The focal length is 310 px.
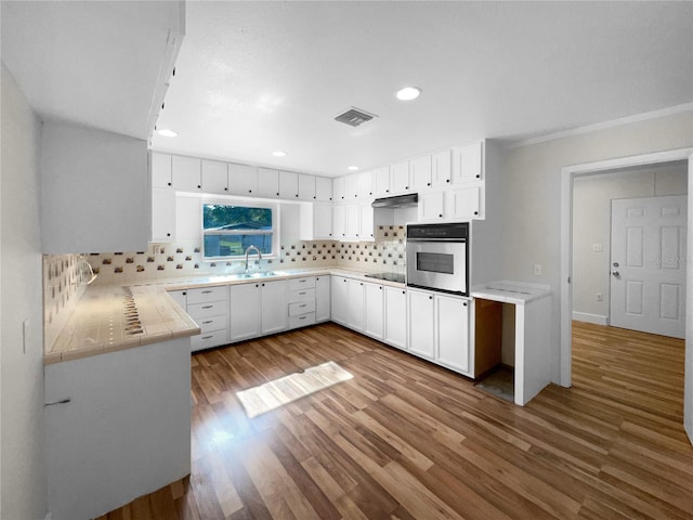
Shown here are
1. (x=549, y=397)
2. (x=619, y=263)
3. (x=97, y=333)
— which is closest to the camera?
(x=97, y=333)

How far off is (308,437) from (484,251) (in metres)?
2.33

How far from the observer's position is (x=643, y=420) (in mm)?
2322

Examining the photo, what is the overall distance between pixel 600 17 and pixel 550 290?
7.38 ft

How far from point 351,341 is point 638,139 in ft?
11.3

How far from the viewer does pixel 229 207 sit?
4371 millimetres

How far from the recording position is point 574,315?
197 inches

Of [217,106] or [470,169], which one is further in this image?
[470,169]

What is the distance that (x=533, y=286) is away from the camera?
3068 millimetres

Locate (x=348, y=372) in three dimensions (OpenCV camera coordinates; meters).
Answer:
(0.02, 1.15, 3.17)

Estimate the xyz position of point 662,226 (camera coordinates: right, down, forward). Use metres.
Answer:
(4.31, -0.45, 4.20)

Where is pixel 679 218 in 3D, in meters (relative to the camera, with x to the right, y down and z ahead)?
(4.40, -0.55, 4.07)

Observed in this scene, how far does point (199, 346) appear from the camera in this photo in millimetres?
3664

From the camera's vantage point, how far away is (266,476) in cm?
181

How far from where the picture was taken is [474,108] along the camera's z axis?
7.47 feet

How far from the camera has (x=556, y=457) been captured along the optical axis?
1.96m

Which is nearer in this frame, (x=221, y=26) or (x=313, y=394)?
(x=221, y=26)

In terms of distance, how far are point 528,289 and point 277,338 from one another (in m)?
3.07

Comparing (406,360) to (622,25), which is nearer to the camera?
(622,25)

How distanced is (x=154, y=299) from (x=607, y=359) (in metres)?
4.75

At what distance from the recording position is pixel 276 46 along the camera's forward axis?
153 centimetres

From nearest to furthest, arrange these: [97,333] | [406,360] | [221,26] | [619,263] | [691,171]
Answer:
[221,26] → [97,333] → [691,171] → [406,360] → [619,263]

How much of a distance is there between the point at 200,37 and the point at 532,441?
3.10 meters
